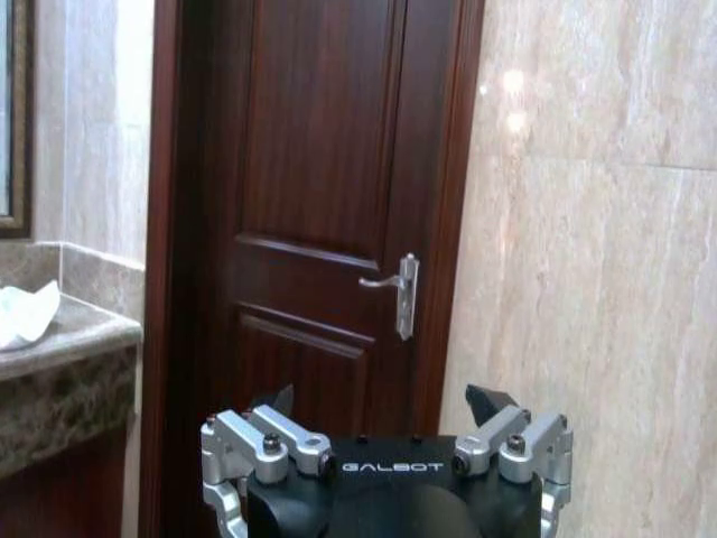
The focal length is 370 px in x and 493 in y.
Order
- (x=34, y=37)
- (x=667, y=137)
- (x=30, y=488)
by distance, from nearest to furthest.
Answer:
(x=667, y=137), (x=30, y=488), (x=34, y=37)

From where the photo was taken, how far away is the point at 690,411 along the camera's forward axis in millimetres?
586

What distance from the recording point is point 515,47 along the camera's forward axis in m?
0.65

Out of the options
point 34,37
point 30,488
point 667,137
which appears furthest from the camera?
point 34,37

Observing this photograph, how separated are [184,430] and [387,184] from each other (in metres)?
0.82

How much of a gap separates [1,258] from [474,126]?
123.7 centimetres

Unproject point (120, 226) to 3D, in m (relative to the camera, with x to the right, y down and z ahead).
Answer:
(-0.692, -0.103, 1.036)

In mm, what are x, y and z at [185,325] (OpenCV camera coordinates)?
(-510, 110, 1047)

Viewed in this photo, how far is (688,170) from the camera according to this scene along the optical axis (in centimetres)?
56.7

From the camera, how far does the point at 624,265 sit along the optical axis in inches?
23.80

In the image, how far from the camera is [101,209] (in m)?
1.06

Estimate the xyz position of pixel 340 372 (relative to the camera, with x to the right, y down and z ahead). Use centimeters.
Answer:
(-5.6, 18.6, 92.4)

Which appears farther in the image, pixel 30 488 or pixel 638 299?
pixel 30 488

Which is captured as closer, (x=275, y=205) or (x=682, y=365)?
(x=682, y=365)

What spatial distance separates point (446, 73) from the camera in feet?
2.23

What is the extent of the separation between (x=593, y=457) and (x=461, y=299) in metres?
0.31

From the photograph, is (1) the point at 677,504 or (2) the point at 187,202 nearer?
(1) the point at 677,504

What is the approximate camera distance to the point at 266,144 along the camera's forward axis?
0.96 m

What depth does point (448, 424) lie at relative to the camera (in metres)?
0.73

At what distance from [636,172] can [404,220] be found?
1.402 ft

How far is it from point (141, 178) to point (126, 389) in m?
0.44

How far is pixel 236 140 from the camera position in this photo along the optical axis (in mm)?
994

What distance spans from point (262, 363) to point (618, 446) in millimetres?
818
